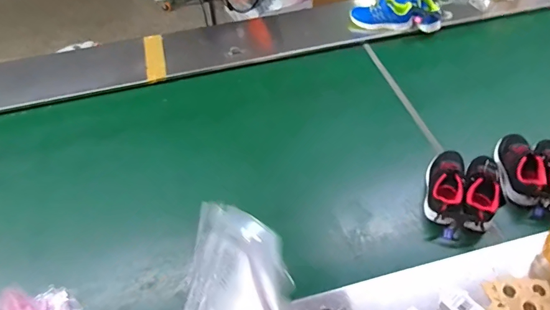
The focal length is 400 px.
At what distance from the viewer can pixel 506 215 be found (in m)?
0.925

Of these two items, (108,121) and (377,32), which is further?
(377,32)

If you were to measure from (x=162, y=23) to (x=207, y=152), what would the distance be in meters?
1.871

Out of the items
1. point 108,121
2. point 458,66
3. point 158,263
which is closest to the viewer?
point 158,263

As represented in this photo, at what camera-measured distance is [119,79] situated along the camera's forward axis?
1.254 m

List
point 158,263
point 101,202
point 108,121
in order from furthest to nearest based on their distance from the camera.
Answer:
point 108,121 > point 101,202 > point 158,263

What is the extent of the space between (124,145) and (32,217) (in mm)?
280

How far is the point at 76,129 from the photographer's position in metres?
1.126

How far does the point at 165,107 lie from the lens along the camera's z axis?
118.6 centimetres

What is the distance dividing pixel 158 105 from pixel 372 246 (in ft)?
2.384

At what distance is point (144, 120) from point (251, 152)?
0.320 m

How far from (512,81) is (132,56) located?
1204 mm

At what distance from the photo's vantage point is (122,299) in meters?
0.828

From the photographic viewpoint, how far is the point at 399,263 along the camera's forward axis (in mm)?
849

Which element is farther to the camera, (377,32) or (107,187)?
(377,32)

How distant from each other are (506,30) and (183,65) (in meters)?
1.108

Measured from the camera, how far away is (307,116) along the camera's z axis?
3.894 ft

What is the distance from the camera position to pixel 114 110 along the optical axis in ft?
3.856

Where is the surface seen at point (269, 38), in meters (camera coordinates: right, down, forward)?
(-0.022, -0.440, 1.516)

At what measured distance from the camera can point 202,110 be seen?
119.3cm

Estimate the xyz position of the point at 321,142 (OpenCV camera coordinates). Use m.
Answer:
(0.131, -0.036, 1.137)

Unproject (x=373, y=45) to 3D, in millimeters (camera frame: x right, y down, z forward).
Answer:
(312, -346, 1272)

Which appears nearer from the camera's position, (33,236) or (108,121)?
(33,236)
